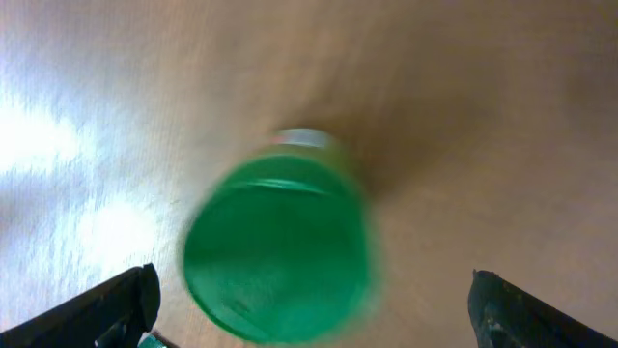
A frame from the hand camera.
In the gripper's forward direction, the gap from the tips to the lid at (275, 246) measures 0.9 cm.
